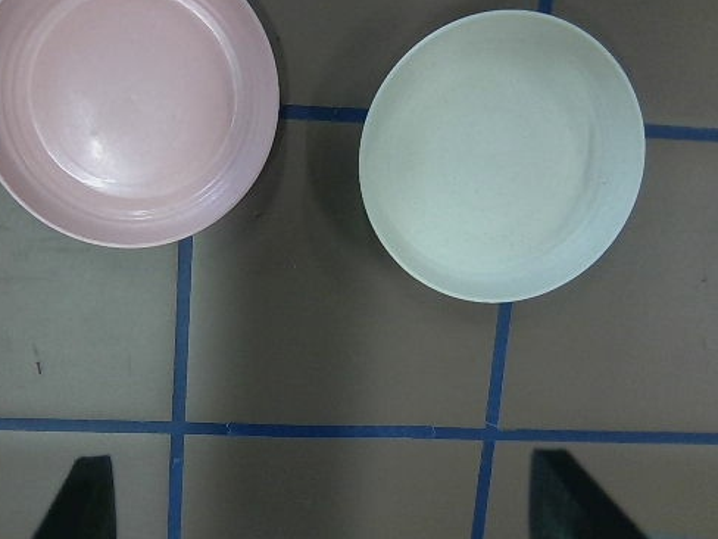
Per the end effector's camera, does it need to go up or down to point at the pink plate at (124,94)? Answer: up
left or right of the gripper, the pink plate at (124,94)? Answer: left
Robot self-check: advance 20 cm in gripper direction; still short of the pink plate at (124,94)? Answer: yep
